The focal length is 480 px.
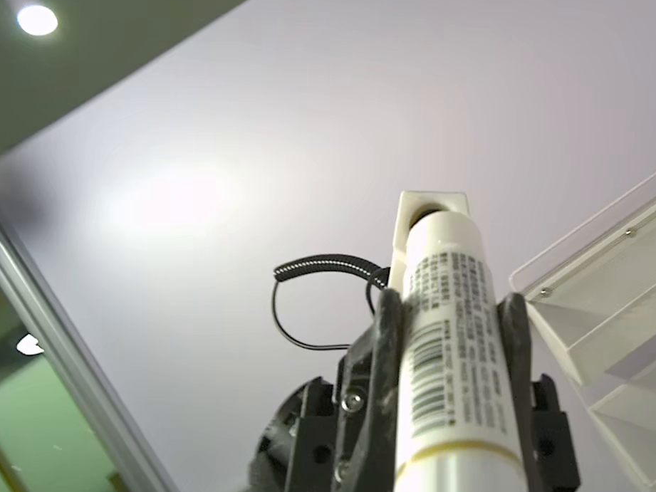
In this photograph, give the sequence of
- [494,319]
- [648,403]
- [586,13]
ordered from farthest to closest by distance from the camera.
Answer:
[586,13]
[648,403]
[494,319]

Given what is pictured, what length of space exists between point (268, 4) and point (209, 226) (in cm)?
30.4

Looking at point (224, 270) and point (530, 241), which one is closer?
point (530, 241)

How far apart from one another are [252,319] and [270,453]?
0.470 meters

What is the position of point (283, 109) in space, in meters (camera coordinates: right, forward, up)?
(-0.054, 0.724, 0.181)

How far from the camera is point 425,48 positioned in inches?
26.62

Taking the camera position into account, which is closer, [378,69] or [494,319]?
[494,319]

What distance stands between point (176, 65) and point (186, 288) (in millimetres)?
294

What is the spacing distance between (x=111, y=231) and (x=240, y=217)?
0.180 metres

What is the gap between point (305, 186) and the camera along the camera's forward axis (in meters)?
0.713

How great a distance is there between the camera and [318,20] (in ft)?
2.346

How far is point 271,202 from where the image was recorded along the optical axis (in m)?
0.725

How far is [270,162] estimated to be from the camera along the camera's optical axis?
28.60 inches

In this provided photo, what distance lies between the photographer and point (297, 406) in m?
0.278

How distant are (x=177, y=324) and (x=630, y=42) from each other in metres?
0.747

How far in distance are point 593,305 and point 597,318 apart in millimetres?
17

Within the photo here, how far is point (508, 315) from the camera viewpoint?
0.113 meters

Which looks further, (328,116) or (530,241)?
(328,116)

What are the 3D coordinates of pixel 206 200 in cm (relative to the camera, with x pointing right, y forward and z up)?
(-15.8, 74.7, 6.0)

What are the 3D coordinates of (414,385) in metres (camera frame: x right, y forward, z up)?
(0.018, 0.100, -0.027)

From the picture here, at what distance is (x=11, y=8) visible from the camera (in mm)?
1807

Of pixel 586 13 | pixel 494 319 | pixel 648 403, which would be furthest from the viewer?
pixel 586 13

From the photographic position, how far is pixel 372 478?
12.8 centimetres
